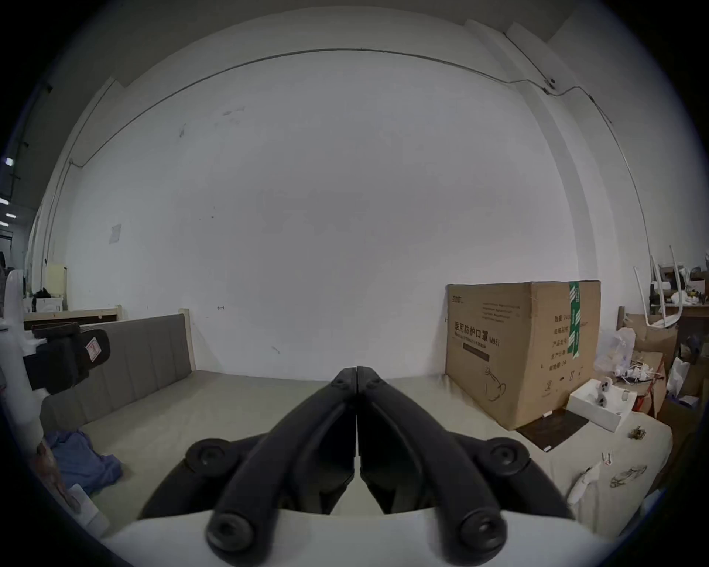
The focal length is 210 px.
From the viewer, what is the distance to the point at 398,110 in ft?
3.526

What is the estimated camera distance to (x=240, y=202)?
1039mm

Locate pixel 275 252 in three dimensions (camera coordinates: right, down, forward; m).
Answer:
(-0.414, -0.165, 1.040)

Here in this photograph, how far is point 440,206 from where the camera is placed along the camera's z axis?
3.503ft

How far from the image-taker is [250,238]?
40.85 inches

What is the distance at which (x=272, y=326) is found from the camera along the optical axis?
1032 mm

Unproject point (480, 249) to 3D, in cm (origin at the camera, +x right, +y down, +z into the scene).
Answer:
(73.1, -20.1, 107.1)

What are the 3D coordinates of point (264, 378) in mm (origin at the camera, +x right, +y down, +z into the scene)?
(-490, 516, 1003)

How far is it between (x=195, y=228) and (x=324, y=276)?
0.891 meters

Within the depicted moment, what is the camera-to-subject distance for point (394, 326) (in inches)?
41.37

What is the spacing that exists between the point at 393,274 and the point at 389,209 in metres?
0.345

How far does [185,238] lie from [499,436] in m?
1.801

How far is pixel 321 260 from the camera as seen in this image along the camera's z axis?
3.433ft

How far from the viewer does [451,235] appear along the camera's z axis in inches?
42.01

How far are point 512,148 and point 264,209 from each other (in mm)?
1843

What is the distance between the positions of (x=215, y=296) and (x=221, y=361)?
381 mm

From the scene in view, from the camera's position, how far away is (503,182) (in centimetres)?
108.3

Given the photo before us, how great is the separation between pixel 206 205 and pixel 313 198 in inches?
27.58
